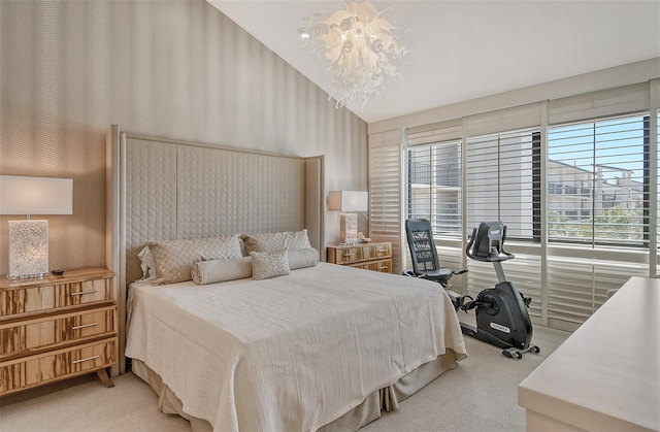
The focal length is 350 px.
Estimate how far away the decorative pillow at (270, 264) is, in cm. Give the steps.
Edge pixels: (251, 266), (289, 263)
Real span ≈ 35.3 cm
Apparent span = √((289 - 251)² + (266 - 263)²) = 38 px
Depth = focal length × real span / apparent span = 350 × 35.3 / 38 = 325.1 cm
